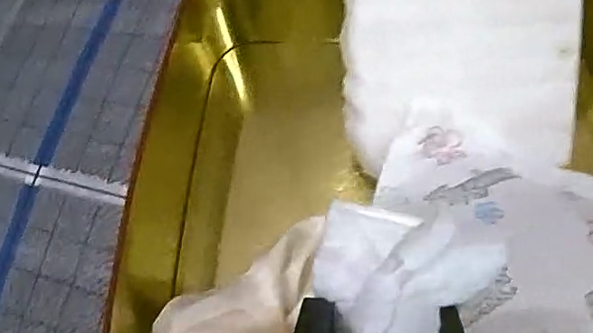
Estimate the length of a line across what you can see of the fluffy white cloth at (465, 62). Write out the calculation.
Actual size ~ 7.2 cm
Endpoints: (345, 64), (579, 61)
Apparent size = sqrt((579 - 345)**2 + (64 - 61)**2) = 234 px
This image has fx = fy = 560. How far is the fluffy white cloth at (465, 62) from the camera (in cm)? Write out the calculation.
Distance = focal length * actual size / apparent size = 560 * 7.2 / 234 = 17.2 cm
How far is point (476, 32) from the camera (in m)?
0.16
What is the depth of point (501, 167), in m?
0.16
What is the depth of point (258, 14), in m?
0.20
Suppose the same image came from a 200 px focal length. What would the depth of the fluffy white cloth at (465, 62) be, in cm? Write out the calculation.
Distance = focal length * actual size / apparent size = 200 * 7.2 / 234 = 6.2 cm
